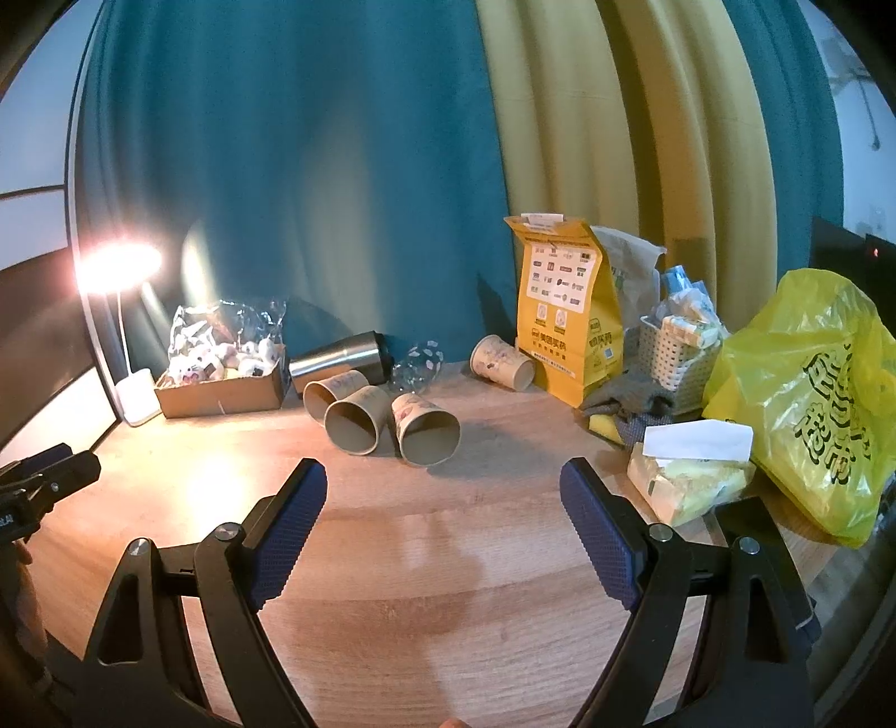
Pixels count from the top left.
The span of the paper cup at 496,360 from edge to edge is 5.9 centimeters.
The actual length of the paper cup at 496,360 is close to 10.2 centimeters.
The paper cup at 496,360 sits 51.8 centimeters from the camera.
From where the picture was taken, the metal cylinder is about 53.5 centimeters away.
